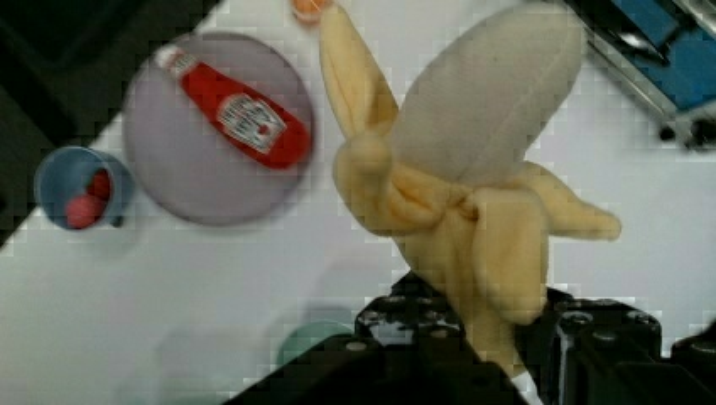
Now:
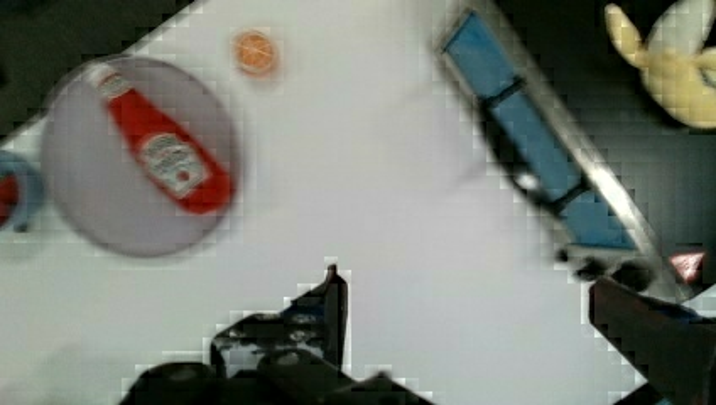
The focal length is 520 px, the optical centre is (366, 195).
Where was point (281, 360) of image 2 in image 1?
on the gripper
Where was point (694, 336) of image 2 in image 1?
on the gripper
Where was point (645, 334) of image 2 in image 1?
on the gripper
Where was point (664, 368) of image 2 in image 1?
on the gripper
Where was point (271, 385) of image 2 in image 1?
on the gripper
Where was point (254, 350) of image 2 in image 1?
on the gripper
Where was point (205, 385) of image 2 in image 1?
on the gripper
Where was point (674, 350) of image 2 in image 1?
on the gripper
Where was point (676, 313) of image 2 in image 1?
on the gripper
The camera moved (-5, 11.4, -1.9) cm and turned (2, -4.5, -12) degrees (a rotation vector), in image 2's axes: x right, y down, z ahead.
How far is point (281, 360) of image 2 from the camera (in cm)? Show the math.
Match in image 1: it moves with the camera, so can't triangulate
Depth: about 9.9 cm
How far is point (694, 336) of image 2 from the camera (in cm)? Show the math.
Match in image 1: it moves with the camera, so can't triangulate
Depth: about 12.4 cm
